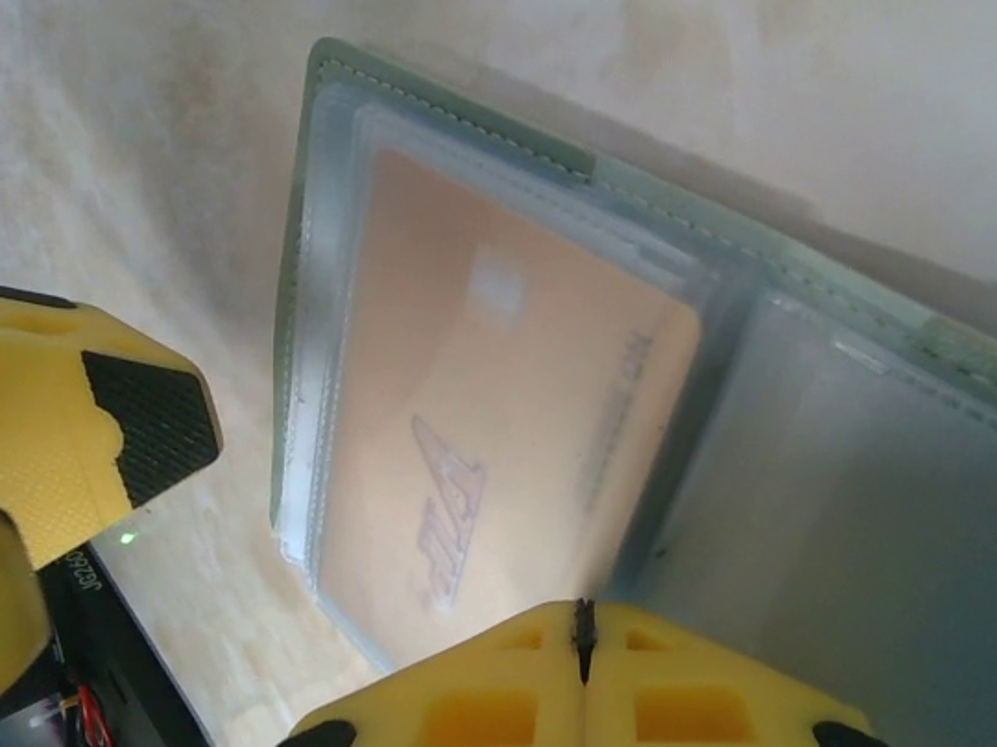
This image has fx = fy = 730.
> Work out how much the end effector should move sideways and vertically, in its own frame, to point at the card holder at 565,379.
0.1 inches to the left; 1.3 inches up
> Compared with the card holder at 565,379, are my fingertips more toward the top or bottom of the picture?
bottom
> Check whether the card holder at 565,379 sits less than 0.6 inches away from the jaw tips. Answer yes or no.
no
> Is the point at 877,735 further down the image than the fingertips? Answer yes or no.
yes
